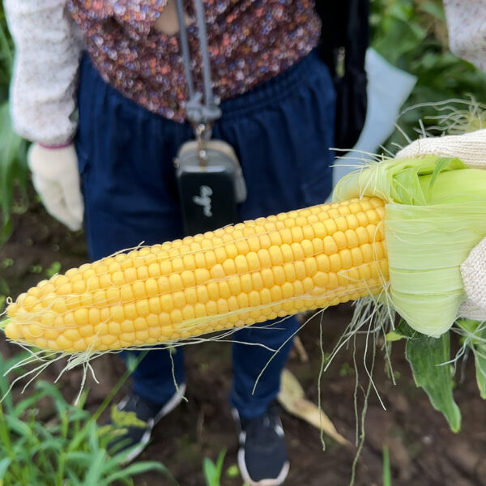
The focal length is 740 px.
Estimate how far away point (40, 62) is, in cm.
107.2
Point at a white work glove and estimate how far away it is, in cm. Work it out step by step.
Pixel: (57, 182)
Edge pixels: (38, 143), (75, 230)
Apparent size = √((75 - 38)² + (230 - 143)²) = 95 px
Real size ≈ 15.1 cm
Distance = focal length × real size / apparent size = 740 × 15.1 / 95 = 117.6 cm
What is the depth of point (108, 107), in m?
1.099
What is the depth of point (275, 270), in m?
0.904
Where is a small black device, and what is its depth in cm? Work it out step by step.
Pixel: (208, 185)
Edge pixels: (207, 141), (210, 230)
Apparent size = √((210 - 207)² + (230 - 141)²) = 89 px
Real size ≈ 12.9 cm
Distance = focal length × real size / apparent size = 740 × 12.9 / 89 = 107.3 cm
